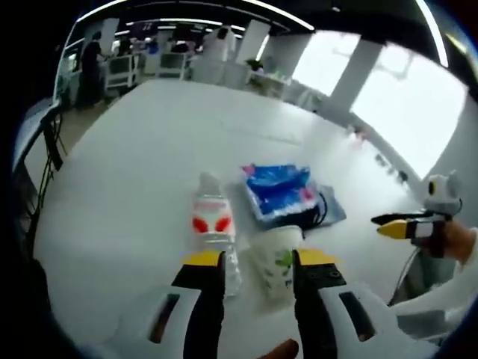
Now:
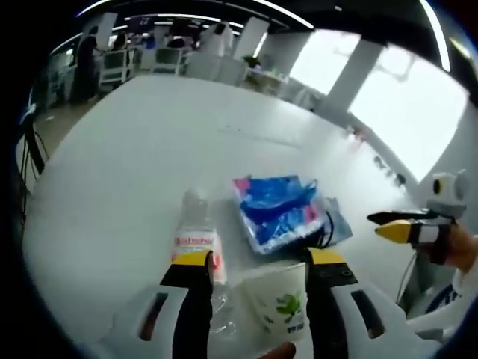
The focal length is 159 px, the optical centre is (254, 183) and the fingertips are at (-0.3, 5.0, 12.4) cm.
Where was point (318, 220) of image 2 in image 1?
[313, 200]
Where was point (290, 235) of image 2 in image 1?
[288, 210]
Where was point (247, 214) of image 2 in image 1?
[252, 189]
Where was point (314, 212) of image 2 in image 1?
[309, 194]
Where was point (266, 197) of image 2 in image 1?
[267, 177]
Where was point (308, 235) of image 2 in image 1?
[304, 211]
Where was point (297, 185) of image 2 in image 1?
[294, 171]
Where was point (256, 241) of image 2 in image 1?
[259, 211]
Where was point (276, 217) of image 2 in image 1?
[276, 194]
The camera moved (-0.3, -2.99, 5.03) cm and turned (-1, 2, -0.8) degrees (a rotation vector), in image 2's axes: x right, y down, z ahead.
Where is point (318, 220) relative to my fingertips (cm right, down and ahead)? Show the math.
Same point in image 1: (313, 200)
Lens distortion: too large to triangulate
Depth by eye: about 23.0 cm
Right of the camera: about 10.0 cm
Down from the camera: about 5.7 cm
From the fingertips = (right, down, depth) - fingertips = (10.0, 5.7, 23.0) - (-0.3, 5.0, 12.4) = (10.3, 0.7, 10.6) cm
Would closing now pinch that exact spot? no
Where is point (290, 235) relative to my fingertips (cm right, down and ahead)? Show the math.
Same point in image 1: (288, 210)
Lens distortion: too large to triangulate
Depth by eye: about 19.7 cm
Right of the camera: about 4.8 cm
Down from the camera: about 6.8 cm
From the fingertips = (right, down, depth) - fingertips = (4.8, 6.8, 19.7) - (-0.3, 5.0, 12.4) = (5.1, 1.8, 7.3) cm
Would closing now pinch that exact spot? no
